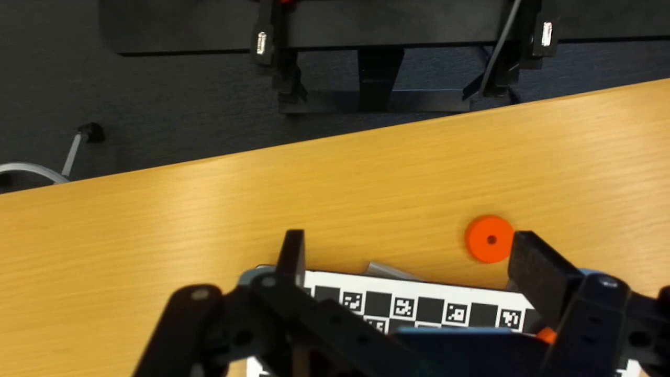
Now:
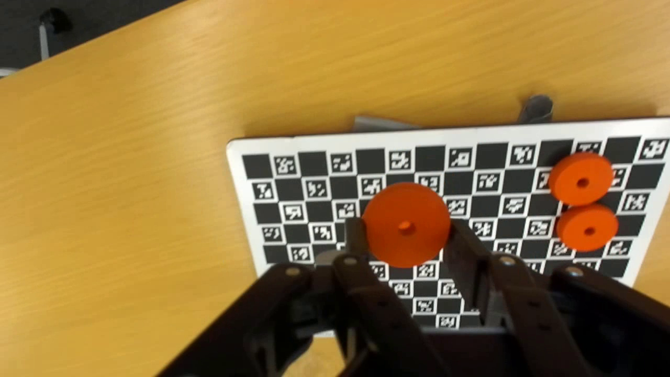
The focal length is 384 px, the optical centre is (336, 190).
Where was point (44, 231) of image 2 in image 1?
[47, 324]
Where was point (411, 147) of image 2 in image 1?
[415, 297]
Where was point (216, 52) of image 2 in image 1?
[265, 192]
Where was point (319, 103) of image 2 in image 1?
[340, 246]
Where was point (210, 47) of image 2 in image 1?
[260, 188]
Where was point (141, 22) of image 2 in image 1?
[211, 160]
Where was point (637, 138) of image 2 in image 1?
hidden
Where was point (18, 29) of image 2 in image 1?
[54, 133]
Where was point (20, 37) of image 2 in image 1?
[53, 140]
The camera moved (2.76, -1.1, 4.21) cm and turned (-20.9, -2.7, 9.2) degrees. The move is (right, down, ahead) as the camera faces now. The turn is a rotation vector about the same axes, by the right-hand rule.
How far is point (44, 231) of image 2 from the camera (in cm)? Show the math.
In image 1: (47, 324)
Lens distortion: small
Corrected for the turn = (47, 324) rotated by (20.9, 2.7, -9.2) degrees = (105, 216)
Shift in x = 105 - 44 = 61 px
Pixels from centre = 105 - 336 = -231 px
Depth = (focal length * move right - pixels from centre * move ahead) / shift = (384 * 2.76 - (-231) * 4.21) / 61 = (1059.84 - (-972.51)) / 61 = 2032.35 / 61 = 33.3 cm
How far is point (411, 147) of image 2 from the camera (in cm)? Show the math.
In image 1: (415, 297)
Lens distortion: small
Corrected for the turn = (415, 297) rotated by (20.9, 2.7, -9.2) degrees = (436, 140)
Shift in x = 436 - 411 = 25 px
Pixels from centre = 436 - 336 = 100 px
Depth = (focal length * move right - pixels from centre * move ahead) / shift = (384 * 2.76 - 100 * 4.21) / 25 = (1059.84 - 421) / 25 = 638.84 / 25 = 25.6 cm
